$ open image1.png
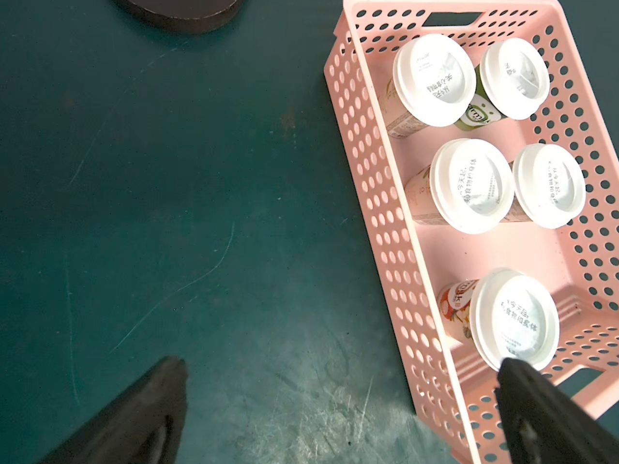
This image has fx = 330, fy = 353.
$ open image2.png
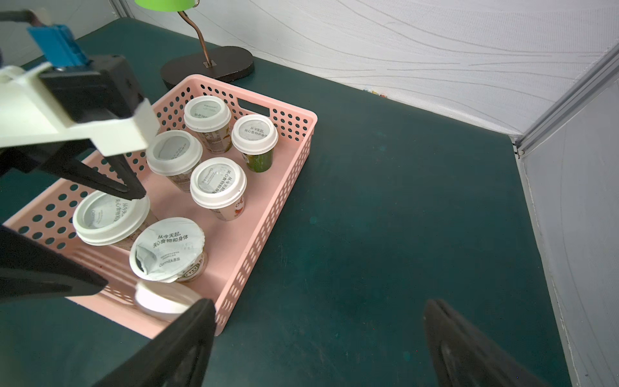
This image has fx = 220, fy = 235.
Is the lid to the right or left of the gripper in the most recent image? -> Left
